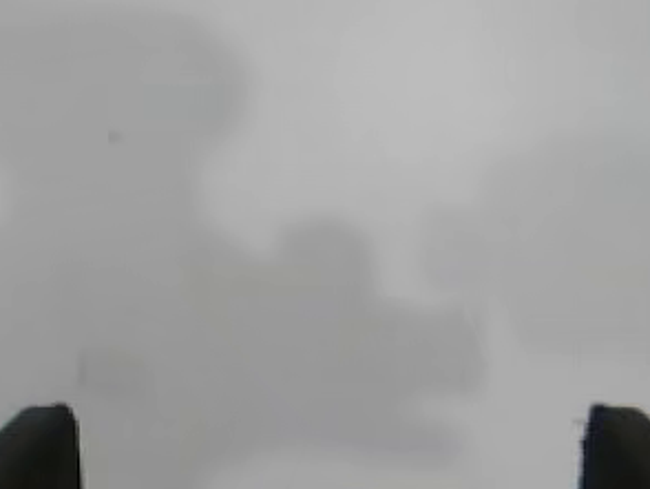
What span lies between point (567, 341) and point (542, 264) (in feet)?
0.07

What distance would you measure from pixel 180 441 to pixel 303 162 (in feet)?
0.27

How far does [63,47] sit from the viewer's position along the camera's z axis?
11.49 inches

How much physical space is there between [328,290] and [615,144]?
8.5 cm

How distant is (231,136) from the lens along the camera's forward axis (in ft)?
0.97

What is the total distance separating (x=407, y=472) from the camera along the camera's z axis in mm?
312

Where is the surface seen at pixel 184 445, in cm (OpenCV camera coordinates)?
(-3.8, 5.4, 30.8)

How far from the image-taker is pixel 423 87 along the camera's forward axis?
0.30 m

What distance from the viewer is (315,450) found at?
12.19 inches

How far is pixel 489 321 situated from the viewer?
1.006 ft

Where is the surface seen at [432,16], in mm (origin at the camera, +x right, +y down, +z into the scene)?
(28, -59, 295)

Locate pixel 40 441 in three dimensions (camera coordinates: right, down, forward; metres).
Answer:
(-0.027, 0.019, 0.109)

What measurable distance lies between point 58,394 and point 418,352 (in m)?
0.10

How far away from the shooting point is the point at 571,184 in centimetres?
30.2

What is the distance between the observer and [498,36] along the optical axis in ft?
0.97

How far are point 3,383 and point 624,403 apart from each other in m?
0.17

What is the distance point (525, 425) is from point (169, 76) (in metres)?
0.13

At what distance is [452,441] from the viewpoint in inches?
12.24
